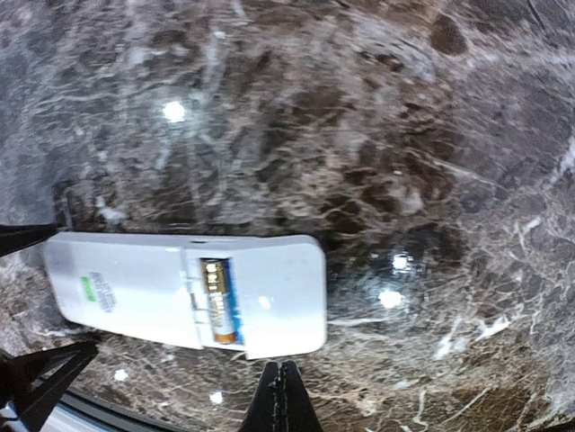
[request] How far off is the surface at (270, 55) from the surface at (523, 335)? (in centimeters) No need to be exact. Number only.
[reply] 18
[request] Which of the two, the surface at (482, 20) or the surface at (128, 300), is further from the camera?
[reply] surface at (128, 300)
[request] What distance separates the surface at (523, 335) from the camera? (in centimeters) No need to be exact. Number only.
[reply] 12
[request] In terms of distance from the camera, does the surface at (332, 40) exceed the surface at (191, 154)?
[reply] No
